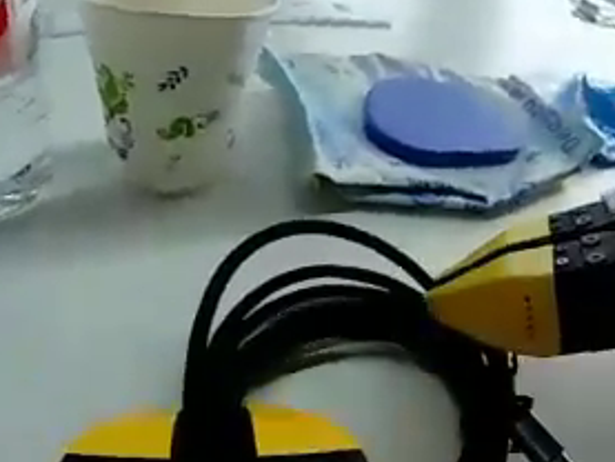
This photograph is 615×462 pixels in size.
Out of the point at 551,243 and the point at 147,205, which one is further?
the point at 147,205

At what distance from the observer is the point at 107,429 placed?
8.8 centimetres

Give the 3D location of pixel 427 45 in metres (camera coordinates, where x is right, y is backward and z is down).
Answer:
(0.113, -0.387, -0.160)

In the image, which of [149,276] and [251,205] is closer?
[149,276]

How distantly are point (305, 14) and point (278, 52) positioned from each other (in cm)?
9.2

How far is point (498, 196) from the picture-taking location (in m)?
0.229

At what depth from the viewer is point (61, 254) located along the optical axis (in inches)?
6.11

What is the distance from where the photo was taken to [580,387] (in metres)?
0.165

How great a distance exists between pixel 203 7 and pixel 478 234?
16.0 cm

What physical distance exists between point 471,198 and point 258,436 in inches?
6.71

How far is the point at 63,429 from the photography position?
113 millimetres

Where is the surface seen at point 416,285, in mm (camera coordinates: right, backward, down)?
(43, -182, 21)

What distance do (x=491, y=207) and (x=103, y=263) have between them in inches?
7.26

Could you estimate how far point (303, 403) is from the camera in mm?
138

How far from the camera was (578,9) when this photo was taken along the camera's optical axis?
0.901 m

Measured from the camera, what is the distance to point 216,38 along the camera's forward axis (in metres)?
0.141

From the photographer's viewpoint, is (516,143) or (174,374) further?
(516,143)
